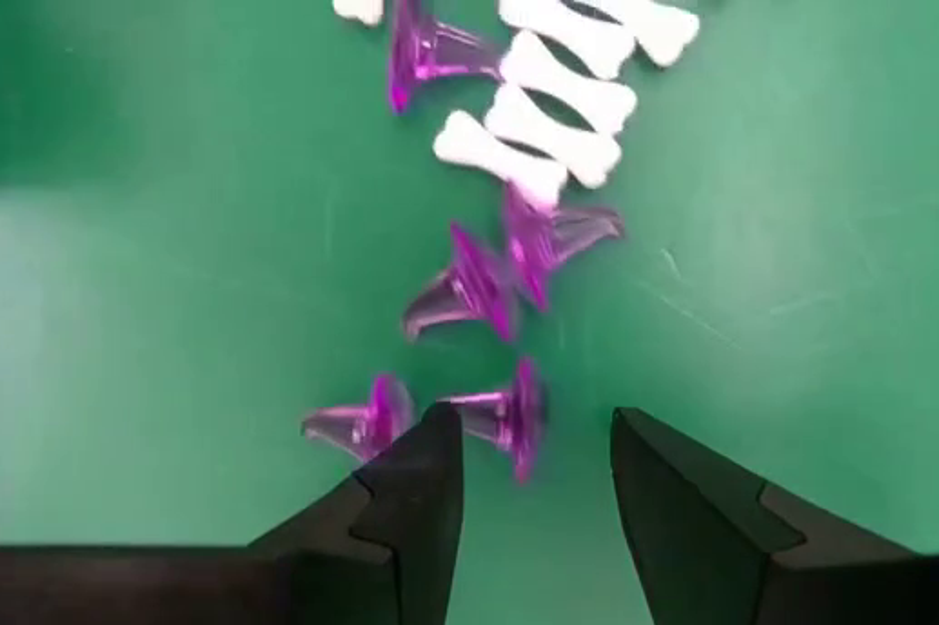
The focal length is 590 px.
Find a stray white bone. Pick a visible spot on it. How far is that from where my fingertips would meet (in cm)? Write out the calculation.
Where the fingertips would meet: pixel (537, 430), depth ≈ 10.9 cm
Stray white bone: pixel (602, 100), depth ≈ 10.6 cm
Ahead = object depth − fingertip depth = 10.6 − 10.9 = -0.3 cm
Right of the fingertips ≈ 1.1 cm
Down from the fingertips ≈ -6.0 cm
Distance = √(ahead² + right² + down²) = √((-0.3)² + 1.1² + (-6.0)²) = 6.1 cm
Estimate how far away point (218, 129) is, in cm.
11.6
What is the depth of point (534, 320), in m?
0.115
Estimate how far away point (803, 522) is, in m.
0.063
